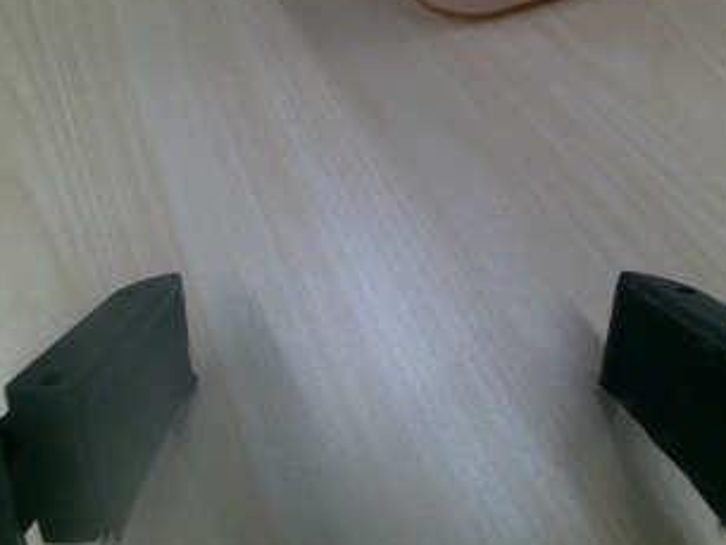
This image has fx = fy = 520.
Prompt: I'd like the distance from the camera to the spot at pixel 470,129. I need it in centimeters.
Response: 13.1cm.

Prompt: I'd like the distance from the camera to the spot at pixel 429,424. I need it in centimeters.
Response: 9.7cm.

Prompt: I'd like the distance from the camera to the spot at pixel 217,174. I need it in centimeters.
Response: 12.5cm.

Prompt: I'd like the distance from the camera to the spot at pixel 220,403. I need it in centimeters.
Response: 9.9cm.

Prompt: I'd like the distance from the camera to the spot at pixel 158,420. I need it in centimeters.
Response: 7.6cm.

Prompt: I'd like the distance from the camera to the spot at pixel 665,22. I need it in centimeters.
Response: 15.0cm.

